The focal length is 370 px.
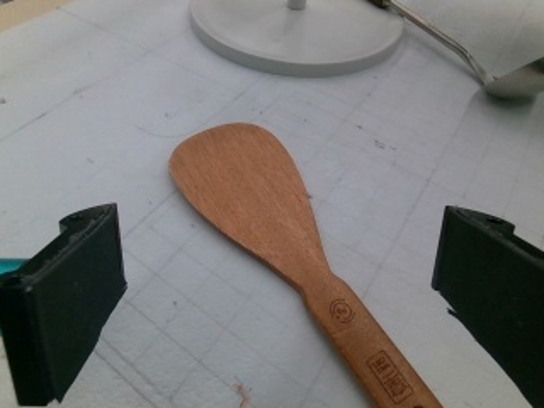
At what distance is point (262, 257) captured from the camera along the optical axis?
0.20 meters

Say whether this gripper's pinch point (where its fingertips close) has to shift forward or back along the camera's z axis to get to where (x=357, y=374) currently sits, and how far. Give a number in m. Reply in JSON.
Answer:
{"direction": "forward", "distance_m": 0.053}

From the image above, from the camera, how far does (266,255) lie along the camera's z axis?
19.9 centimetres

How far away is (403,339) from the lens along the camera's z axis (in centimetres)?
18.7

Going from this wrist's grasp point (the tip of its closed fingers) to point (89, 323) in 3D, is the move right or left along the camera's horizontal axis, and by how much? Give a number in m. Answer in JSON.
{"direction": "left", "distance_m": 0.039}

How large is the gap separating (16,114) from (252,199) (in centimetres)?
19.1

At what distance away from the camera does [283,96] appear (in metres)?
0.29

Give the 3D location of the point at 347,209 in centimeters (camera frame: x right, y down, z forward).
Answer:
(4.6, 0.4, 23.2)

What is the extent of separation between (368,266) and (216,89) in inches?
7.09

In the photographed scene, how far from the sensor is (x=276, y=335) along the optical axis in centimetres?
18.1

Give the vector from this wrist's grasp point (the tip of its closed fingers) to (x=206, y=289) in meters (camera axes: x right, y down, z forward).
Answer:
(-0.034, 0.038, 0.077)

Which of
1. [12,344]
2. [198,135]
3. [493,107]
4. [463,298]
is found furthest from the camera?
[493,107]

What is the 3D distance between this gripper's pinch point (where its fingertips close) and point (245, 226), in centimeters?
9.6

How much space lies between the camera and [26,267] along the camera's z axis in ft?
0.21

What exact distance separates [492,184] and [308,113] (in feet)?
0.44

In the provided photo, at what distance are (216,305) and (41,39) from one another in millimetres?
300

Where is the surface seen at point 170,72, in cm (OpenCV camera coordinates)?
(-8.5, -11.0, 30.2)

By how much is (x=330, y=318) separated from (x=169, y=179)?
5.08 inches

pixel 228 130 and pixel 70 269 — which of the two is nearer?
pixel 70 269

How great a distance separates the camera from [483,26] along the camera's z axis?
1.288ft

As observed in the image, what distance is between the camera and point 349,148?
0.27m

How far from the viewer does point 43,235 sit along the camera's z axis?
20.0 centimetres

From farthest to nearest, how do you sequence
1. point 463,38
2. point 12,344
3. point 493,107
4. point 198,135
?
point 463,38 > point 493,107 > point 198,135 > point 12,344

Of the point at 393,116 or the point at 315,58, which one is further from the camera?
the point at 315,58

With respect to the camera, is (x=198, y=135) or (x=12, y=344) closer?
(x=12, y=344)

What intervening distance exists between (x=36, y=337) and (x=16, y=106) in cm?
27.0

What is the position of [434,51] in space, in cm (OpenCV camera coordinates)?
(15.0, -14.2, 35.5)
